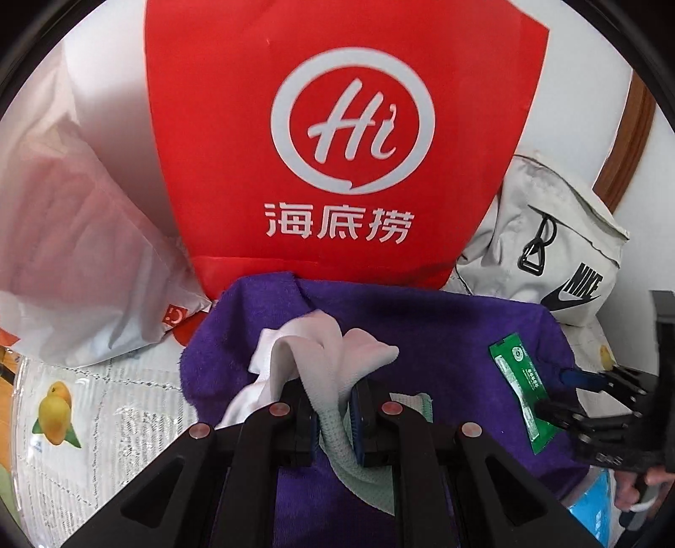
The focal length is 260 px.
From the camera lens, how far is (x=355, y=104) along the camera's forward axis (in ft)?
0.332

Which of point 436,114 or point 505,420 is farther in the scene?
point 505,420

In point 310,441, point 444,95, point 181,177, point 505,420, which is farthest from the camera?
point 505,420

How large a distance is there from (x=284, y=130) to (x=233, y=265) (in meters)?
0.111

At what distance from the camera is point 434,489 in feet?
0.143

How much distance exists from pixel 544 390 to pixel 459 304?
0.479 ft

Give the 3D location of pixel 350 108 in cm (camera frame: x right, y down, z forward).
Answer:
(0.8, -9.0, 10.3)

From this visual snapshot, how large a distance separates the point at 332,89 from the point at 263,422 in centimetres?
14.0

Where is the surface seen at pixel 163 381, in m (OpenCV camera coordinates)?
(-0.135, 0.070, 0.164)

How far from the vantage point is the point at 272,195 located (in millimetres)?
142

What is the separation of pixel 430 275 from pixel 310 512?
0.203 m

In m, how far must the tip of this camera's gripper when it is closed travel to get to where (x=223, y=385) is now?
0.068

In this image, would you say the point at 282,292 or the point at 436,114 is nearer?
the point at 436,114

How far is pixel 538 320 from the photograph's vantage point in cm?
22.4

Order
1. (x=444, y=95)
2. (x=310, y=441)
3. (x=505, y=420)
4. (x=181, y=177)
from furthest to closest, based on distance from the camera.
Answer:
(x=505, y=420) > (x=181, y=177) > (x=444, y=95) > (x=310, y=441)

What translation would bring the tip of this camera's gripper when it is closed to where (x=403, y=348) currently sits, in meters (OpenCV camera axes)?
(0.060, 0.012, 0.080)

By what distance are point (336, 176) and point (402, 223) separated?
0.056 metres

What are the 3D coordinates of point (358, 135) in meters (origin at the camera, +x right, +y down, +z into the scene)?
(0.013, -0.081, 0.115)

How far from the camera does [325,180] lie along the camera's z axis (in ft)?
0.447

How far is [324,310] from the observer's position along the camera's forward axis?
0.658 ft

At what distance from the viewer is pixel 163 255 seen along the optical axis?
0.576 feet

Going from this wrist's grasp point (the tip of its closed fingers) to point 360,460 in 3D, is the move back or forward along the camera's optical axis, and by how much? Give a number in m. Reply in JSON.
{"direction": "back", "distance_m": 0.063}

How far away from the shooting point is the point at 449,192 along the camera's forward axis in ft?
0.479

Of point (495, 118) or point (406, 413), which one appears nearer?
point (406, 413)

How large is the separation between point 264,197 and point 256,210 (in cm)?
1.2

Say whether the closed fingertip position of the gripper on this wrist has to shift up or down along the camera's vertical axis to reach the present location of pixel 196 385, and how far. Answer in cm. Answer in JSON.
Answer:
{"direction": "down", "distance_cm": 1.9}

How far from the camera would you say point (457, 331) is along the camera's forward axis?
8.91 inches
